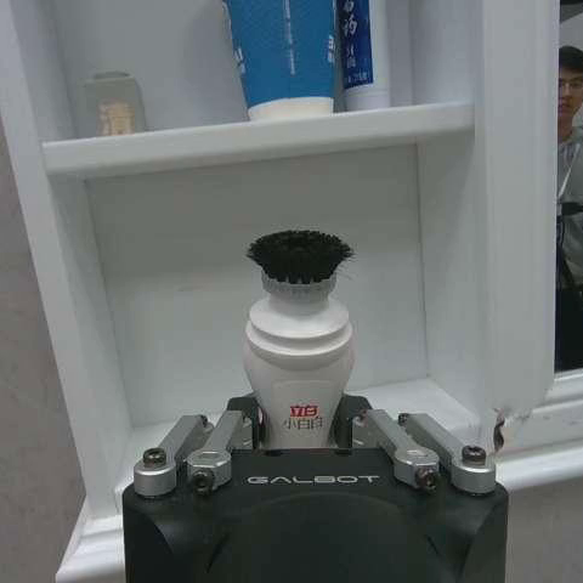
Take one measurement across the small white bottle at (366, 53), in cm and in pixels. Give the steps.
Real size ≈ 3.1 cm
Opposite edges: (342, 55), (388, 53)
Size in the image = √((388 - 342)² + (55 - 53)²) = 46 px
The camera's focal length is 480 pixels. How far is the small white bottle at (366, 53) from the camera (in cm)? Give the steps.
Distance from the camera = focal length × real size / size in the image = 480 × 3.1 / 46 = 32.3 cm
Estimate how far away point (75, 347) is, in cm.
29.2
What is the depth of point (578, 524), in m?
0.497
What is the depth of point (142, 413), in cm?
38.6
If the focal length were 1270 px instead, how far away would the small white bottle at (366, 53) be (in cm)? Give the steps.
Distance from the camera = focal length × real size / size in the image = 1270 × 3.1 / 46 = 85.6 cm
